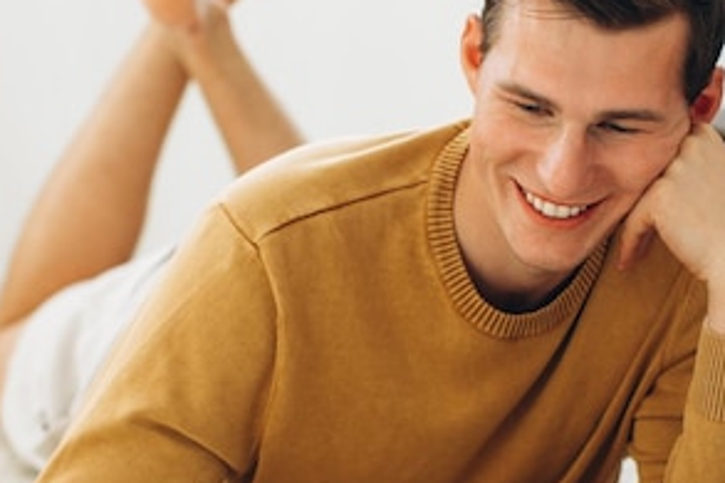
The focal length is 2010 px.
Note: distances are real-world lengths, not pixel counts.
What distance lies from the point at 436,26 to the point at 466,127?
6.87ft

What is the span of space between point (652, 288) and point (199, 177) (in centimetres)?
211

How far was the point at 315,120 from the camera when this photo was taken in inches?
149

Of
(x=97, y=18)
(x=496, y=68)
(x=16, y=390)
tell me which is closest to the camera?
(x=496, y=68)

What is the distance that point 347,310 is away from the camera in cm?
163

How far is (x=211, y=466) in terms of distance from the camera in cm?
159

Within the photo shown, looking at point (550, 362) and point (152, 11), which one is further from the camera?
point (152, 11)

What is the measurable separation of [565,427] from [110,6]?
2.10m

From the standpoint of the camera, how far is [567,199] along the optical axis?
1.49 m

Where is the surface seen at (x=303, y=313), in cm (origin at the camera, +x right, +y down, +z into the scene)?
(-5, 6, 161)

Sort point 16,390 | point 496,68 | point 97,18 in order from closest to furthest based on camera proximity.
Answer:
point 496,68 < point 16,390 < point 97,18

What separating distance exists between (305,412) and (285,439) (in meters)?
0.03

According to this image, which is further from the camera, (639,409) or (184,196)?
(184,196)

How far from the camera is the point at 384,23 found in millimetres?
3764

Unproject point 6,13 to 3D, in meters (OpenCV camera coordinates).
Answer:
(-0.64, -0.41, 3.65)

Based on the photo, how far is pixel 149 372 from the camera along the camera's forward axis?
1559mm

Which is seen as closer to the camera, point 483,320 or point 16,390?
point 483,320

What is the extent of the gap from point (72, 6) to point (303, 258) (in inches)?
85.0

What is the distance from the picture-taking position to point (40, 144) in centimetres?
369

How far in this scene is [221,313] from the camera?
1574 mm

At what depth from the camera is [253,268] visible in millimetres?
1584

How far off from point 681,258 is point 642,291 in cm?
12

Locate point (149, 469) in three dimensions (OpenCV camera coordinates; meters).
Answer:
(-0.16, 0.18, 1.55)
